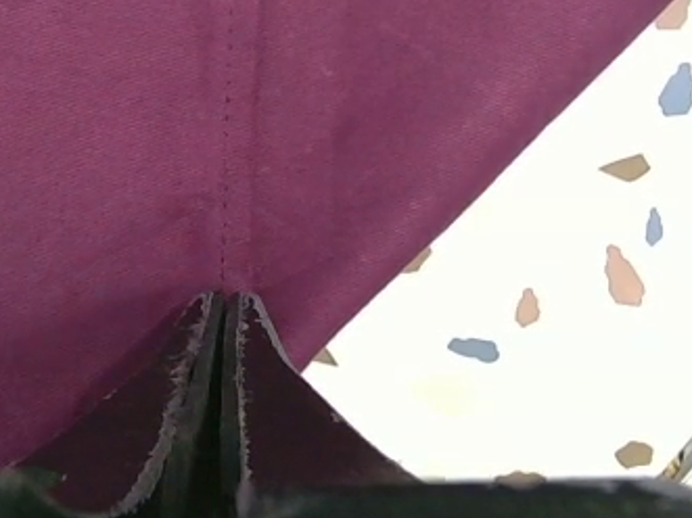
Estimate the camera's range to the surface at column 21, row 3. Give it in cm.
13.7

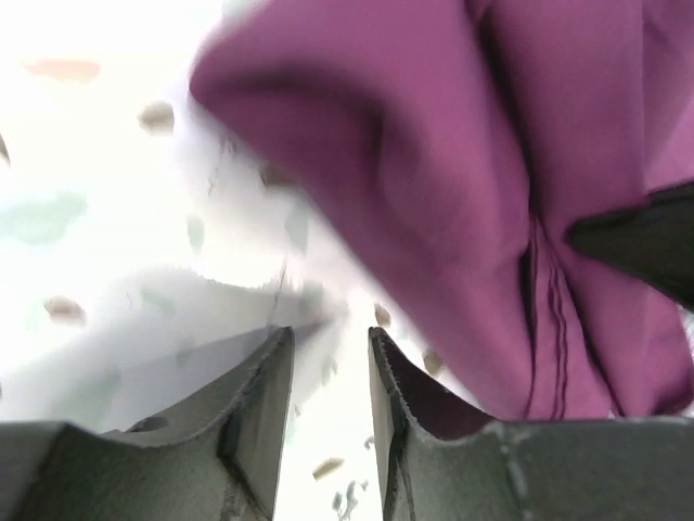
Estimate the camera's range to the surface at column 608, row 45. Give it in cm.
11.9

